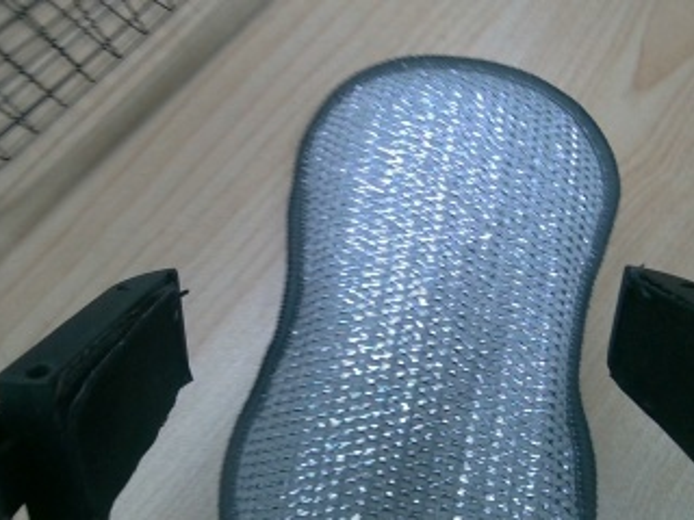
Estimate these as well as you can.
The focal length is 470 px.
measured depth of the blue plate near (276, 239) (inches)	Not in frame.
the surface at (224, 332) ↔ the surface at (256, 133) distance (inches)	3
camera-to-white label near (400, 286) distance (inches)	White label not found.
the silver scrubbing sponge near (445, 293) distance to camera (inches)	6
